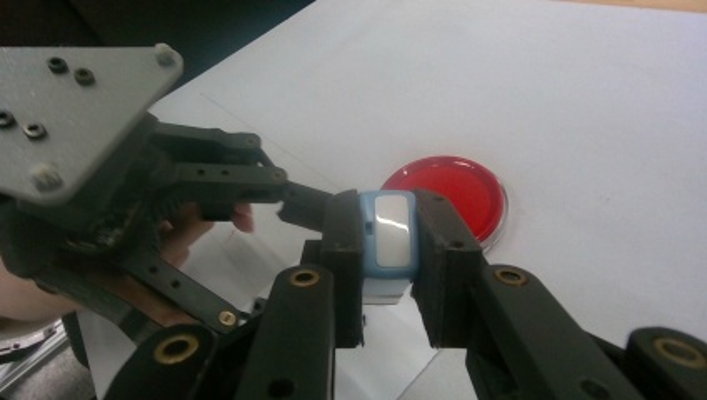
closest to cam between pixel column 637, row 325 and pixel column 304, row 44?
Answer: pixel column 637, row 325
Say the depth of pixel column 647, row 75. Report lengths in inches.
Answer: 10.2
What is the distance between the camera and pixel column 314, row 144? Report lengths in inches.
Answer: 12.4
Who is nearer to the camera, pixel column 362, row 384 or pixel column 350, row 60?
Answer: pixel column 362, row 384
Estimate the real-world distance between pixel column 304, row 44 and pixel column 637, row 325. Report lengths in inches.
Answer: 16.6
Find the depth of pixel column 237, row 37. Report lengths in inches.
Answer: 32.7
